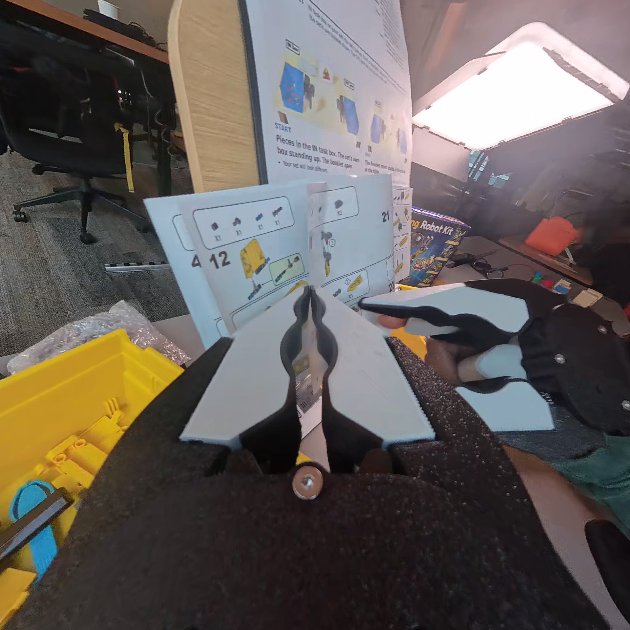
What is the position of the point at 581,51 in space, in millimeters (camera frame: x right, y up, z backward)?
(340, 337, -337)

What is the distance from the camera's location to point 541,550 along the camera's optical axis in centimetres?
4.7

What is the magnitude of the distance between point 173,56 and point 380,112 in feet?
0.725

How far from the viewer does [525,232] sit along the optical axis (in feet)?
11.760

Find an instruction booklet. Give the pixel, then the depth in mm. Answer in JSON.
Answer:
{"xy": [259, 245], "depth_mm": 161}

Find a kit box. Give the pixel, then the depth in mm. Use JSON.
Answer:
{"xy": [433, 245], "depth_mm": 659}

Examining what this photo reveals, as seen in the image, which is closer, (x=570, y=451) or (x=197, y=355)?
(x=570, y=451)

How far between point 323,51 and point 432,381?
0.247m

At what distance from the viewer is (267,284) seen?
16.9cm

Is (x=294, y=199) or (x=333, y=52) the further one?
(x=333, y=52)

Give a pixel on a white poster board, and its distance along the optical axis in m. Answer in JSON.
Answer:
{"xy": [327, 102], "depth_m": 0.207}

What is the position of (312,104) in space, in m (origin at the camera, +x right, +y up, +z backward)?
(-0.002, 0.156, -0.195)

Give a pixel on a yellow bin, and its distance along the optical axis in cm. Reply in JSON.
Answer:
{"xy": [68, 392], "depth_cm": 22.9}

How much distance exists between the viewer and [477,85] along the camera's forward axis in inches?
16.52

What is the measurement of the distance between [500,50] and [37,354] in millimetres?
659

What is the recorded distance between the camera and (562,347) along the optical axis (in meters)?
0.152

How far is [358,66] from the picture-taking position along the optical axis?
23.6 cm

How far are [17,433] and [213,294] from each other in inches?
8.47

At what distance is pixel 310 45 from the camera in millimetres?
184

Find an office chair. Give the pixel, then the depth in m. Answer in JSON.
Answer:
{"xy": [75, 119], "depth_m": 1.480}

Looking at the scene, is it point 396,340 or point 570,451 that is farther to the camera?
point 570,451

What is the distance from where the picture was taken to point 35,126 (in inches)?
59.50

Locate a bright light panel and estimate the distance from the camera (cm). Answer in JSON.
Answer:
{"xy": [518, 92], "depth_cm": 41.7}
